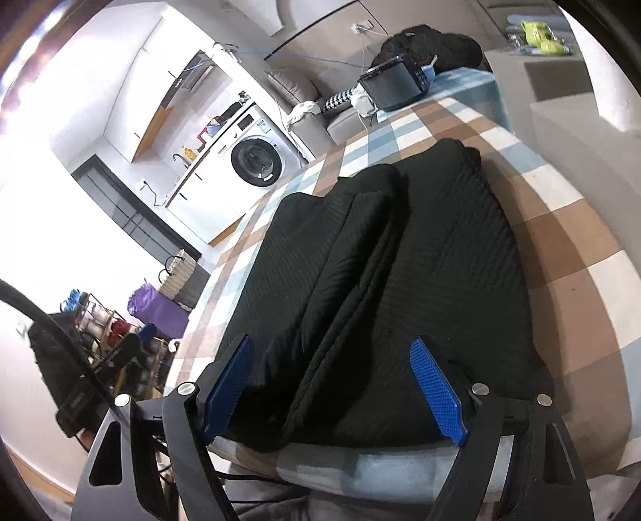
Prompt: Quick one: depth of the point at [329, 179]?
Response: About 0.49m.

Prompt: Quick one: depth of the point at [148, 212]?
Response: About 2.49m.

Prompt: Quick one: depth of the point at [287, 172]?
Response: About 2.17m.

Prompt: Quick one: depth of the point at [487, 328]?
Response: About 0.12m.

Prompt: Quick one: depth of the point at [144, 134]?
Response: About 1.95m.

